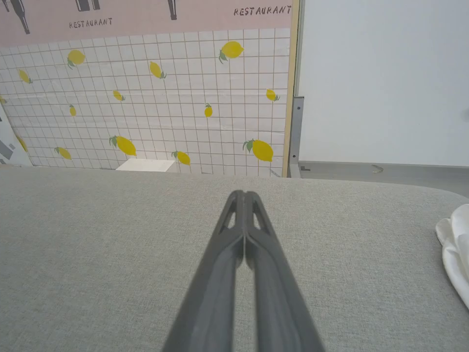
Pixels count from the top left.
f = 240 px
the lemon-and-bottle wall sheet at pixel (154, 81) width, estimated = 0.479 meters
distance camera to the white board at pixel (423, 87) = 0.895 meters
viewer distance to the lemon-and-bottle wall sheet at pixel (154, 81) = 0.888 meters
